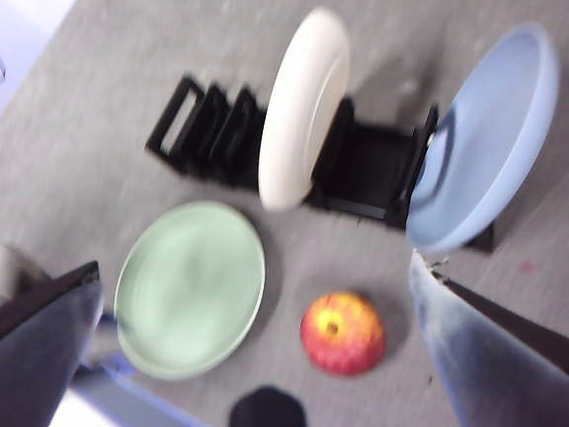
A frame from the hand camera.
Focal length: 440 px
### Is the apple more than 12 cm in width?
no

### How far back from the lens is the apple? Tell me briefly.
It's about 38.5 cm away.

### Give the depth of the green plate relative to the camera. Tell me briefly.
Approximately 53.7 cm.

